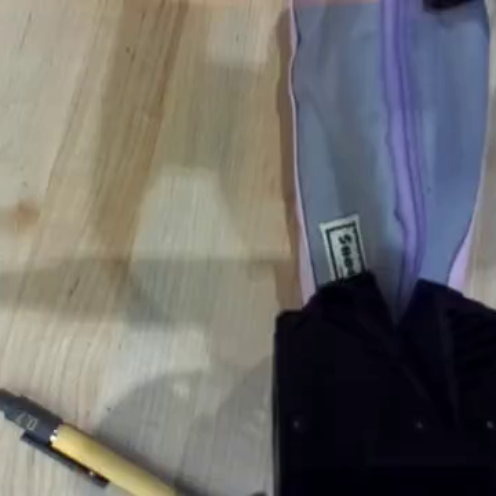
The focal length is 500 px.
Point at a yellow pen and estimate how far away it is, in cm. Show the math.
Position in the image: (90, 455)
Endpoints: (73, 468), (91, 438)
Size in the image = √((91 − 73)² + (468 − 438)²) = 35 px
Actual size ≈ 1.5 cm
Depth = focal length × actual size / size in the image = 500 × 1.5 / 35 = 21.4 cm
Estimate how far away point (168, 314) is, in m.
0.246
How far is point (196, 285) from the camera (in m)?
0.250
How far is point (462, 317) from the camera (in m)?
0.144
